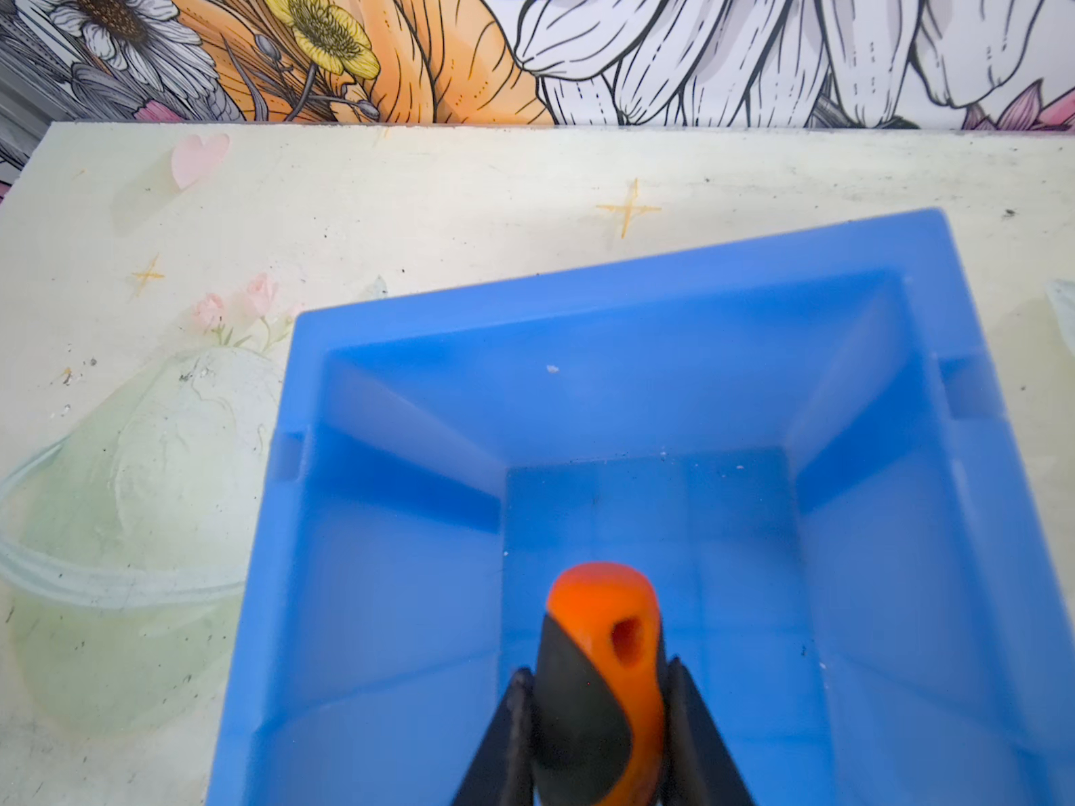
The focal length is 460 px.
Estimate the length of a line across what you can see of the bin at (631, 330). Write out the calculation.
True size ≈ 15.5 cm
Edge pixels: (261, 511), (1035, 511)
Apparent size = 1035 − 261 = 774 px
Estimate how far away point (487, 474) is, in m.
0.191
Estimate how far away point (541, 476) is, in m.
0.204
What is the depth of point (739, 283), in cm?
9.3
